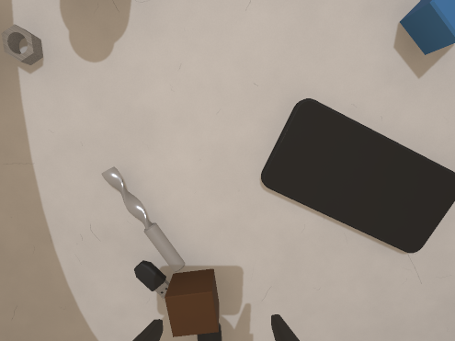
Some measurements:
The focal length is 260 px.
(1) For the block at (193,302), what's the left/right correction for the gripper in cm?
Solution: Left: 2.0 cm
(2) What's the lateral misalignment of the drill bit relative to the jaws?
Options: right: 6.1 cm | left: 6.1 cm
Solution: left: 6.1 cm
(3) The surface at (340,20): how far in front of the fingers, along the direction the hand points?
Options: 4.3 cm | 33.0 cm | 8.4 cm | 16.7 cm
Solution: 4.3 cm
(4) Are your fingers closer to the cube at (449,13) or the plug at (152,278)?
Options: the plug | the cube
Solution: the plug
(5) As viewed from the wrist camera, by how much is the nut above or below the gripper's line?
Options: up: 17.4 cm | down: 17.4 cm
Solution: up: 17.4 cm
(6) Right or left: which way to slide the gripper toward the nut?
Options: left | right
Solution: left
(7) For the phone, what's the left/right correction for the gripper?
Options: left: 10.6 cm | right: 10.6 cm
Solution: right: 10.6 cm
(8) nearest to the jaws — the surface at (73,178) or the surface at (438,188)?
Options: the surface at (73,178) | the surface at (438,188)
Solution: the surface at (73,178)
